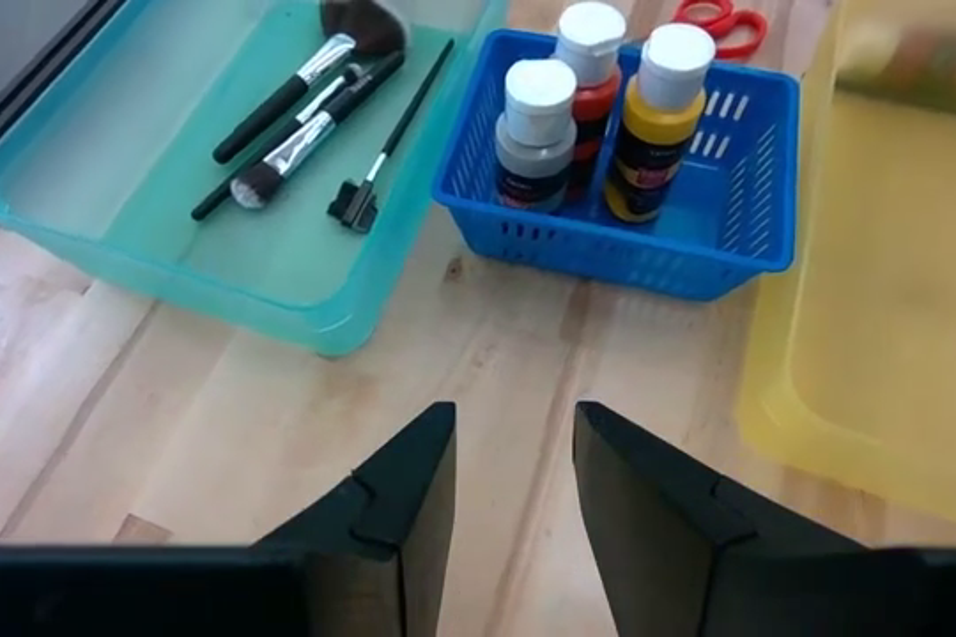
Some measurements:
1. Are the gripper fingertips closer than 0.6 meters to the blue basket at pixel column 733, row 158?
Yes.
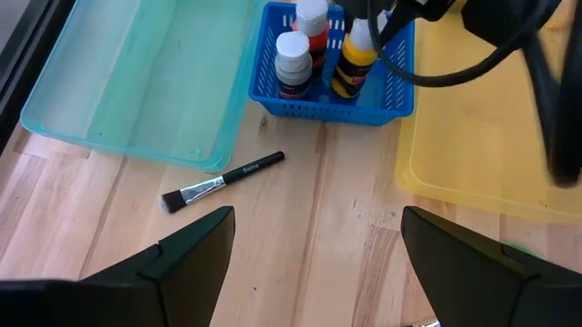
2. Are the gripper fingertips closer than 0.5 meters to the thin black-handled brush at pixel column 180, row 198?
Yes.
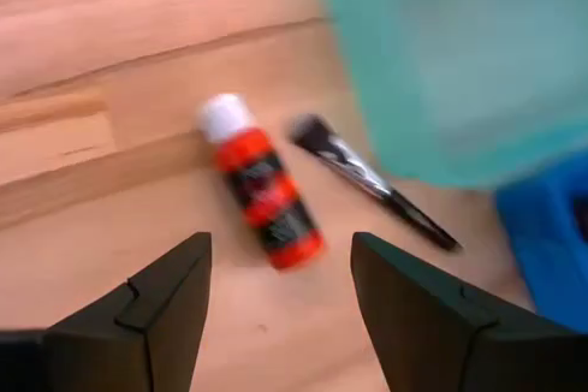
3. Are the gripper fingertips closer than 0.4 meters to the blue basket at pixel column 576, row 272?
Yes.
